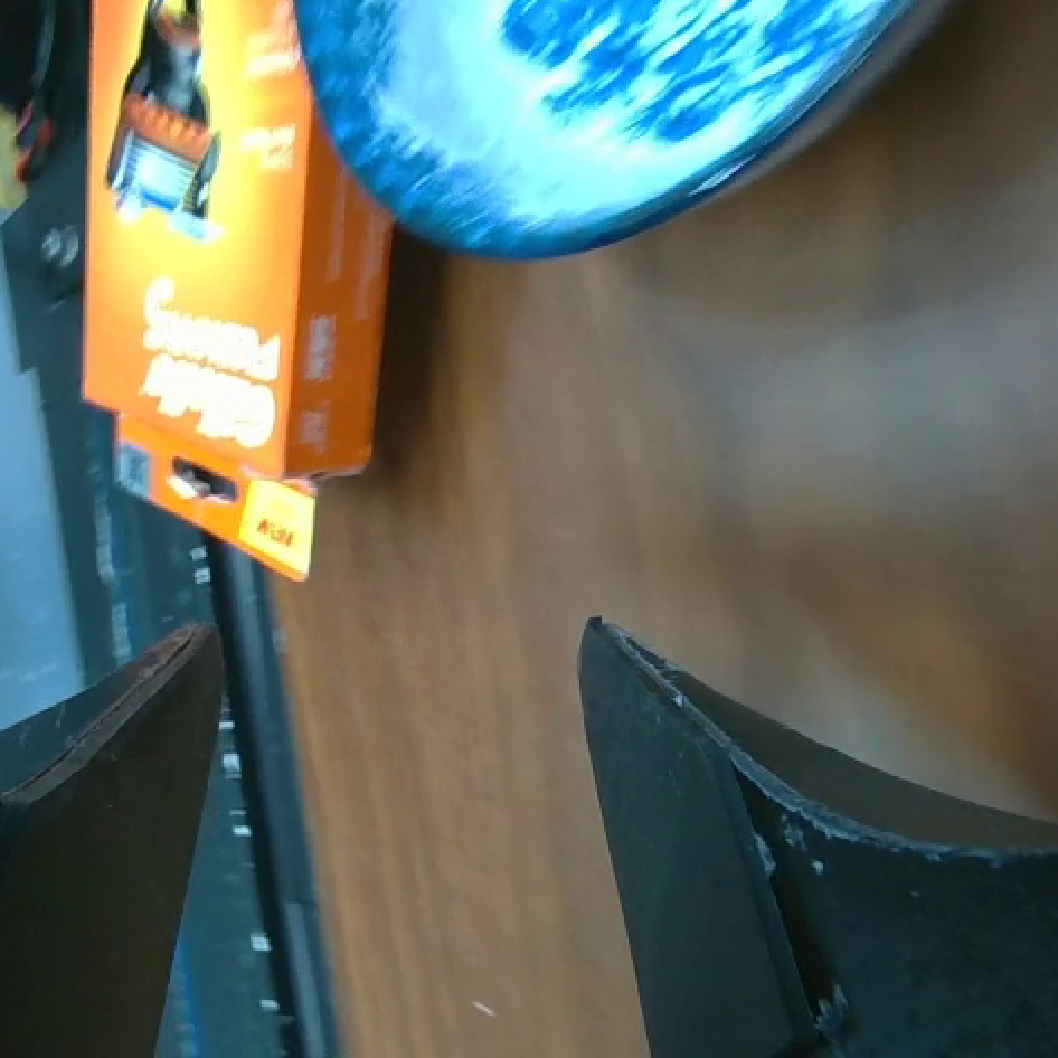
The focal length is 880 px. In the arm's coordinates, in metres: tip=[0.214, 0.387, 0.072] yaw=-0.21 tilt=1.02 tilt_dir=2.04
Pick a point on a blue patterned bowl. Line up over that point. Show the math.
Blue patterned bowl: at (658, 95)
Spot straight below the gripper: (604, 587)
Gap right in the picture ≈ 0.019 m
Gap up in the picture ≈ 0.092 m
Picture right, in the arm's axes = (cos(yaw), sin(yaw)) = (cos(-0.21), sin(-0.21)) = (0.978, -0.208)
Picture up, in the arm's axes = (-sin(yaw), cos(yaw)) = (0.208, 0.978)
Move = gap right × picture right + gap up × picture up = 0.019 × (0.978, -0.208) + 0.092 × (0.208, 0.978) = (0.038, 0.086) m
Target = tip + move = (0.214, 0.387) + (0.038, 0.086) = (0.252, 0.473) m
Distance to move = √(0.038² + 0.086²) = 0.094 m
Lined up to begin with (within 0.02 m)? 0.094 ≥ 0.02, so no
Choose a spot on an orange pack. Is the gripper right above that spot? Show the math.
Orange pack: at (220, 231)
Spot straight below the gripper: (604, 587)
Gap right in the picture ≈ -0.071 m
Gap up in the picture ≈ 0.078 m
Picture right, in the arm's axes = (cos(yaw), sin(yaw)) = (cos(-0.21), sin(-0.21)) = (0.978, -0.208)
Picture up, in the arm's axes = (-sin(yaw), cos(yaw)) = (0.208, 0.978)
Move = gap right × picture right + gap up × picture up = -0.071 × (0.978, -0.208) + 0.078 × (0.208, 0.978) = (-0.053, 0.091) m
Target = tip + move = (0.214, 0.387) + (-0.053, 0.091) = (0.161, 0.478) m
Distance to move = √((-0.053)² + 0.091²) = 0.105 m
Lined up (within 0.02 m)? 0.105 ≥ 0.02, so no
